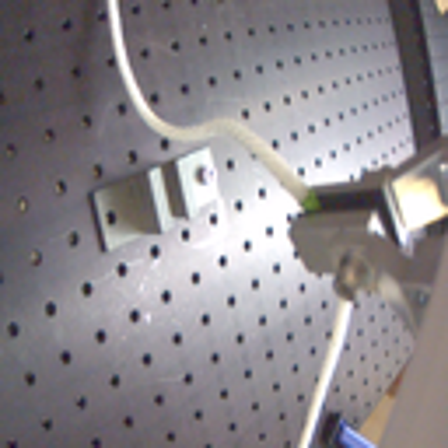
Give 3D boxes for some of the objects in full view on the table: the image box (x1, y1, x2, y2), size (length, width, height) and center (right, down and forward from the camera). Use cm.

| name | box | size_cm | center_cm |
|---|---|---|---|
| silver metal bracket | [91, 147, 217, 252] | [8.8, 3.0, 2.9] | [-3.6, -1.3, 23.0] |

